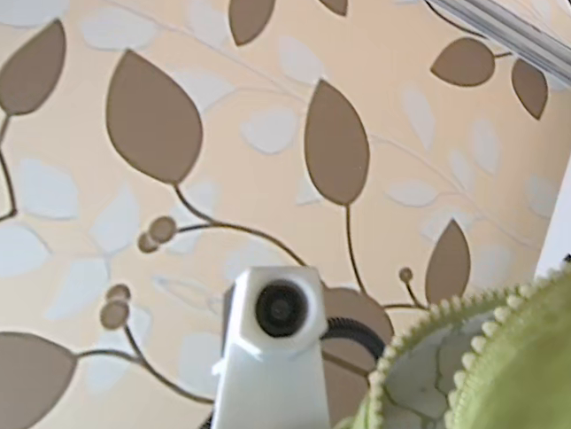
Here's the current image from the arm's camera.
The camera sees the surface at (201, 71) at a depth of 77.5 centimetres.
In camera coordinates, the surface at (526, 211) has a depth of 77.7 centimetres.
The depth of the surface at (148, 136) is 75.9 centimetres.
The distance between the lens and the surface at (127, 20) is 77.8 centimetres.
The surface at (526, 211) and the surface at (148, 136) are 48.8 centimetres apart.
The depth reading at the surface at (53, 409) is 70.9 centimetres.
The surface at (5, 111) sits 75.4 centimetres from the camera.
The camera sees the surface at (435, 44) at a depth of 80.4 centimetres.
